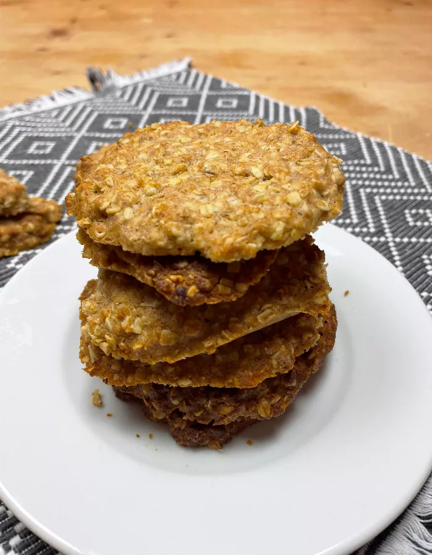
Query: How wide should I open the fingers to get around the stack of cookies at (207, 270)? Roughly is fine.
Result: 7 cm
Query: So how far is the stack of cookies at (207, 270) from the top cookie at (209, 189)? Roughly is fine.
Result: 3 cm
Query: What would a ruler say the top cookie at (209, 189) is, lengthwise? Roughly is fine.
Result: 8 cm
